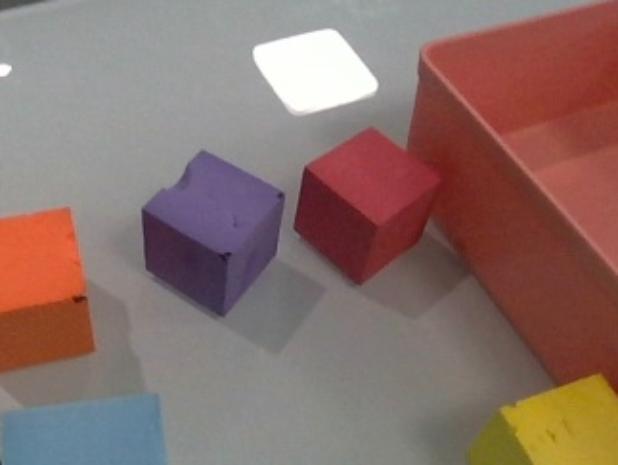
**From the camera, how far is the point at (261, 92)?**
~597 millimetres

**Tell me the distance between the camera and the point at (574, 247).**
~408 millimetres

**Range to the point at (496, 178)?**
~450 millimetres

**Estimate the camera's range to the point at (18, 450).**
~271 millimetres

